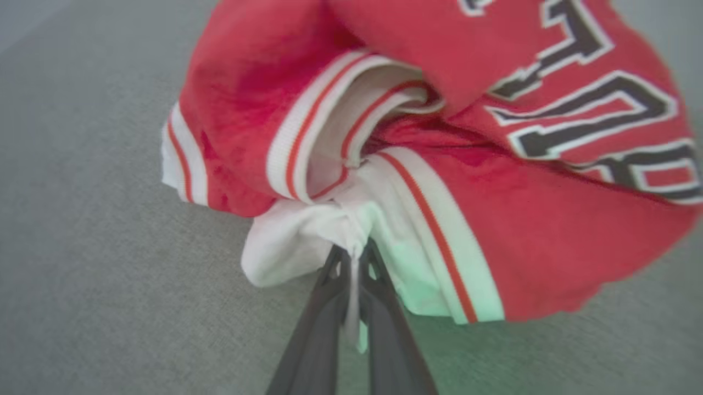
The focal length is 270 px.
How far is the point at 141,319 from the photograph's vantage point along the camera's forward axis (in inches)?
5.45

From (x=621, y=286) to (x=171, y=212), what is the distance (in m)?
0.249

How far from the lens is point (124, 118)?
0.651ft

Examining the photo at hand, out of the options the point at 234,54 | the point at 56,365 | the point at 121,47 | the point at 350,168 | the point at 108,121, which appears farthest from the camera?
the point at 121,47

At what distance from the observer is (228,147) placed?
0.295 ft

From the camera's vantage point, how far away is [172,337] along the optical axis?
134 millimetres

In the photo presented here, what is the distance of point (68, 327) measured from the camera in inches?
5.54

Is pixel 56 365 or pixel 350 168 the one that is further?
pixel 56 365

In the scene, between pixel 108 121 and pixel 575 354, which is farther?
pixel 108 121

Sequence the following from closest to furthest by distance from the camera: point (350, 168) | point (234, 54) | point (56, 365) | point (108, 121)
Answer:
point (234, 54) < point (350, 168) < point (56, 365) < point (108, 121)

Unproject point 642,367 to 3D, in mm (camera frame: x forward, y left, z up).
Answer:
(117, -134, -79)

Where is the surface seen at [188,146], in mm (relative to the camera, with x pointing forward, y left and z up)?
(123, 74, 23)

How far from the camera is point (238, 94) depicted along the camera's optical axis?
83mm

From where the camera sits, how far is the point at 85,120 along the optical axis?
0.203 metres

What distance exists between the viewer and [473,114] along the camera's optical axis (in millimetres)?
92

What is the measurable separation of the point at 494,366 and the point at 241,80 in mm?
152

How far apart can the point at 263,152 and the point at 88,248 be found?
15.3 cm

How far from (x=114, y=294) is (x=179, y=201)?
0.197 feet

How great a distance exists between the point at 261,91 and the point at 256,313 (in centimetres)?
10.6

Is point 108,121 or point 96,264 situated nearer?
point 96,264

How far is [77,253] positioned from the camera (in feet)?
0.512

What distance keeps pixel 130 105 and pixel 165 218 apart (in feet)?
0.372

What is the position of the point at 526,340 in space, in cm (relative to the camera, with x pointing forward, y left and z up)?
(12.4, -8.1, -6.6)
